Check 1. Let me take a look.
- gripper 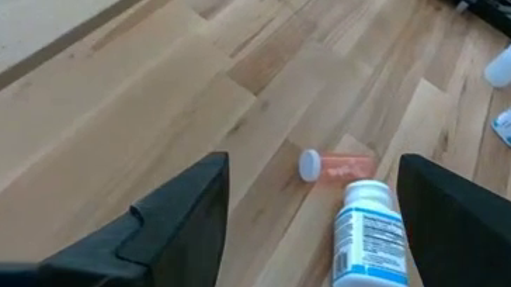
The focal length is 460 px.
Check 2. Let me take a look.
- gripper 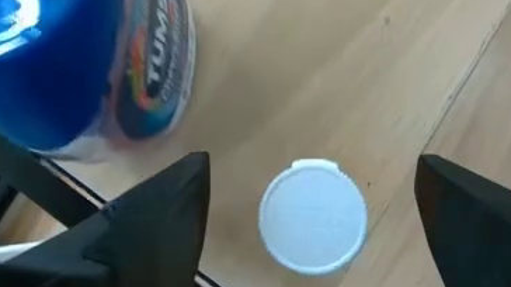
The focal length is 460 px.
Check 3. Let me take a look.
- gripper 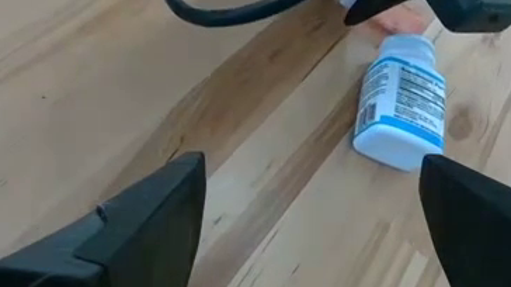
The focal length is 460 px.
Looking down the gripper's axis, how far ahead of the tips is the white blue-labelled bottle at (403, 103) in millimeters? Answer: About 161 mm.
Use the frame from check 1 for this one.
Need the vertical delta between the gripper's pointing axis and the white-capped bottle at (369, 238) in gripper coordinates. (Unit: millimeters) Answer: Down 159 mm.
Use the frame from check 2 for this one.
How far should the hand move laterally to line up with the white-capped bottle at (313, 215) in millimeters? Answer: Left 2 mm.
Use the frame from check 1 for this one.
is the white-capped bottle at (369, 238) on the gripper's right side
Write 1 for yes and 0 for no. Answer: 1
